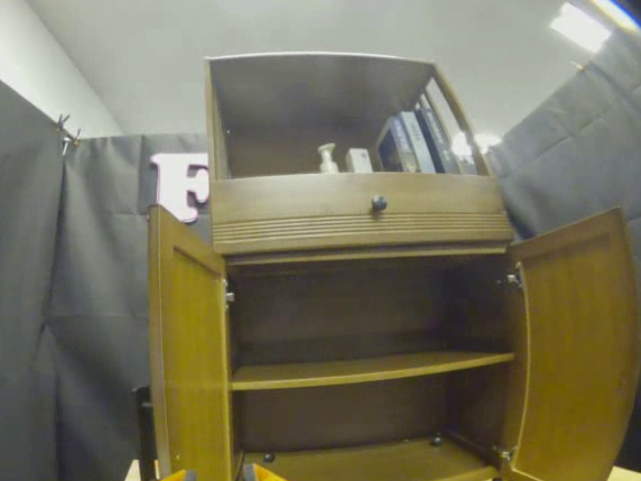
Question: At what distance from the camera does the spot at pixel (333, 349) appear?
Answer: around 93.9 centimetres

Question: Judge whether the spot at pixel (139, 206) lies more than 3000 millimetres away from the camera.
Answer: no

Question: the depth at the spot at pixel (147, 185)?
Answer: around 138.0 centimetres

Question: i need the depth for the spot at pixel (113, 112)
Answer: around 264.7 centimetres

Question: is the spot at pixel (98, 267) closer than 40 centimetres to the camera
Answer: no

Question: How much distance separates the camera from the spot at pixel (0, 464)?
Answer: around 46.2 centimetres

